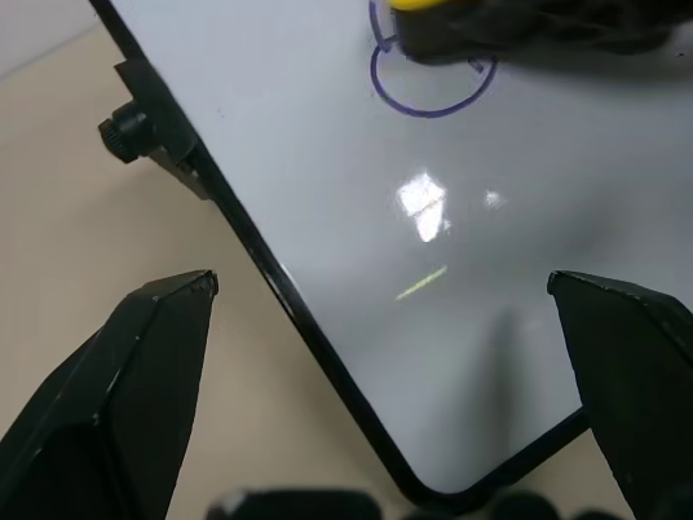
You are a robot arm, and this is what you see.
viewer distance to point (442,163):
5.1 in
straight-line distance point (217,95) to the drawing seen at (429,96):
2.2 in
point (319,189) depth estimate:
5.0 in
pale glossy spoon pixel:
Not visible
